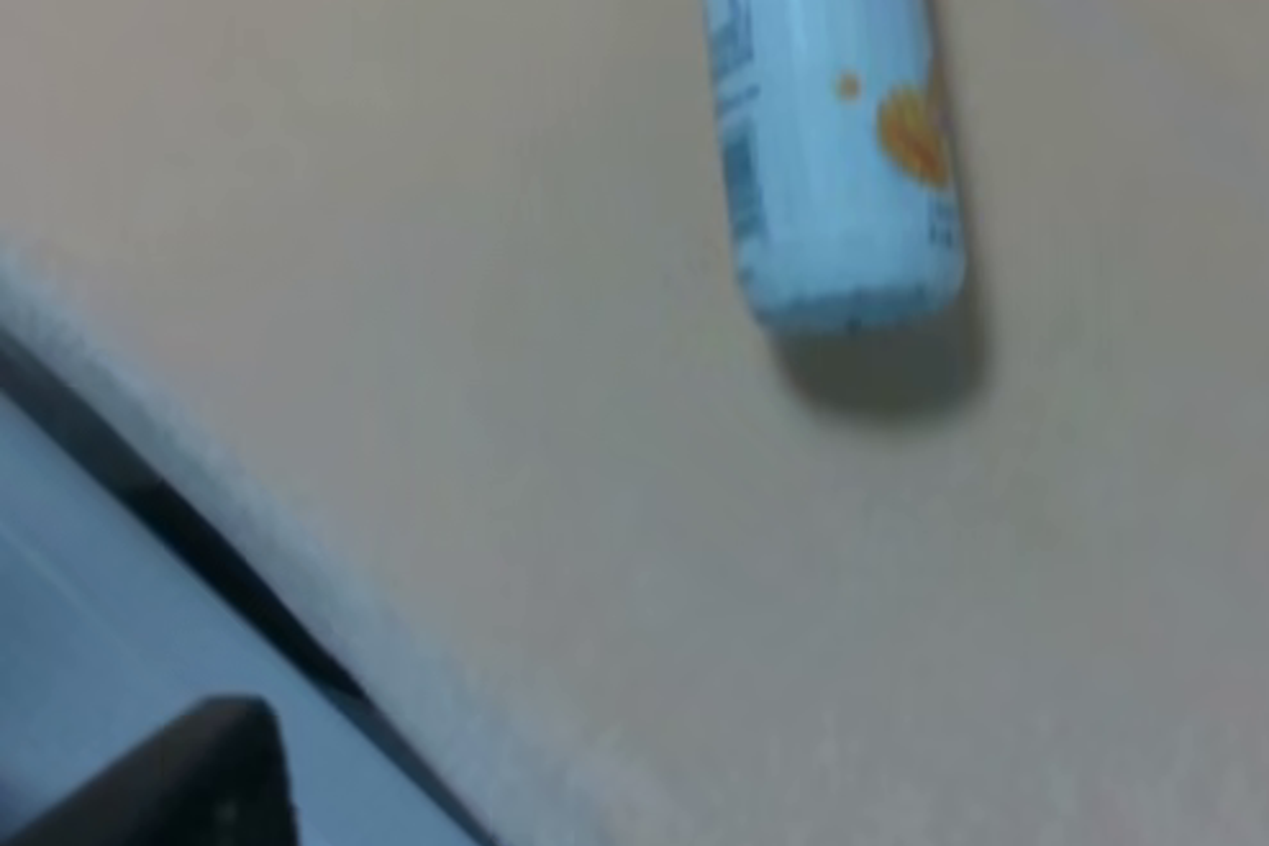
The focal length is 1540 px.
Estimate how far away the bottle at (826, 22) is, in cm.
32.8
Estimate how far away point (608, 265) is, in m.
0.348
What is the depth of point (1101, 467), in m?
0.335
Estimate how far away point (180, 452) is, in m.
0.351
